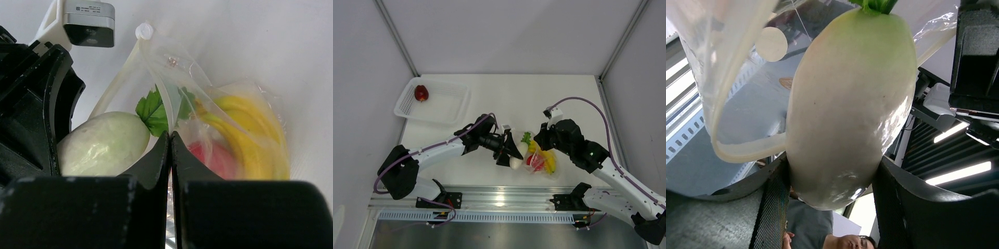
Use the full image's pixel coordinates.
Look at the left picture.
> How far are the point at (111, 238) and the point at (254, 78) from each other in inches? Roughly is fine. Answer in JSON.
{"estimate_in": 13}
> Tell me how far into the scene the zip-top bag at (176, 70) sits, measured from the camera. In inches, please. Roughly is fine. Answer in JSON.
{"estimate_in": 13}
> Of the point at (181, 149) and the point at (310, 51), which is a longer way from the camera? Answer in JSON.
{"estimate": "point at (310, 51)"}
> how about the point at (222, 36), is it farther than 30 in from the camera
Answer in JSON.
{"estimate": false}
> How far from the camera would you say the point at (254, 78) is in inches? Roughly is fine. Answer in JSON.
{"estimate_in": 12}
